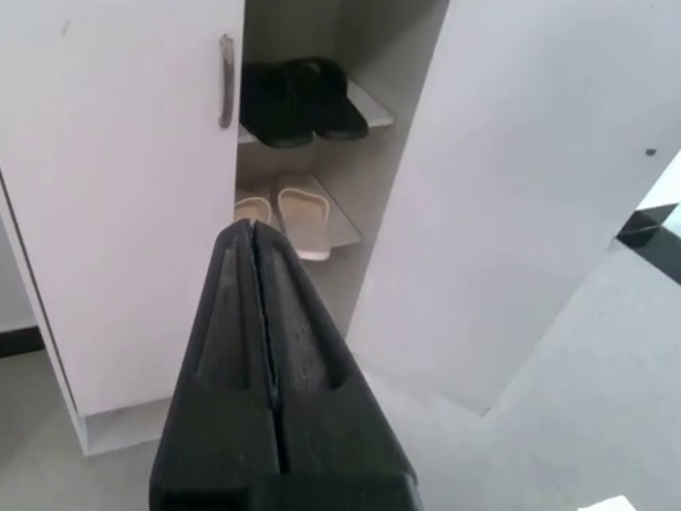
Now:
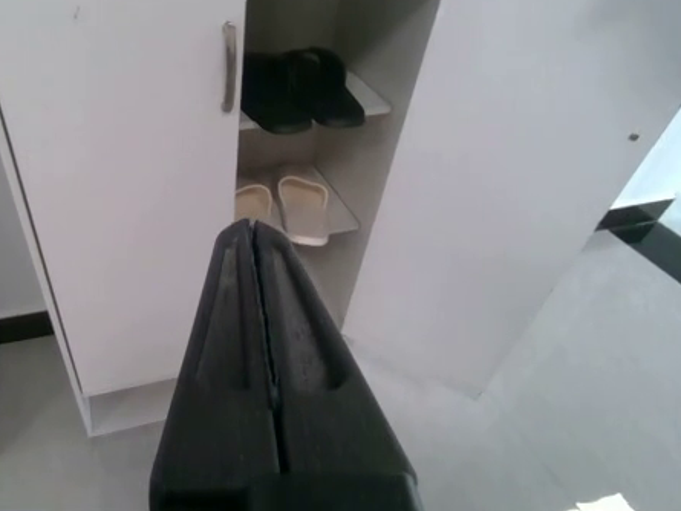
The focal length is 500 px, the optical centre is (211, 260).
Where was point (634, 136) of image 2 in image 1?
[651, 151]
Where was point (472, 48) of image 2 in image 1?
[479, 58]
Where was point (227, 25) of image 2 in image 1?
[224, 38]
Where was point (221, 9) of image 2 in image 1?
[218, 21]
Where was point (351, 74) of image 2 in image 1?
[353, 84]
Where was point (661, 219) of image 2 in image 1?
[665, 223]
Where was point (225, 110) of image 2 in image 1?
[223, 125]
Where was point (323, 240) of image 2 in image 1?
[325, 255]
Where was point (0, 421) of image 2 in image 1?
out of view
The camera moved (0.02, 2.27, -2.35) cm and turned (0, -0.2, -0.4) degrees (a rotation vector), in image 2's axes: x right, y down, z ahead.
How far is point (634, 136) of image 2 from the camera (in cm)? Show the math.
Match in image 1: (651, 151)
Lens distortion: too large to triangulate
Depth by eye ≈ 53.6 cm
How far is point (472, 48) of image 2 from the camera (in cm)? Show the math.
Match in image 1: (479, 58)
Lens distortion: small
Without the rotation = (479, 58) rotated by (0, 0.2, 0.4) degrees = (483, 60)
Parallax in y = 60 - 48 = 12 px
Pixels from centre = 60 - 260 = -200 px
Depth = (focal length · move down - pixels from centre · move ahead) / parallax = (500 · 2.27 - (-200) · (-2.35)) / 12 = (1135 - 470) / 12 = 665 / 12 = 55.4 cm
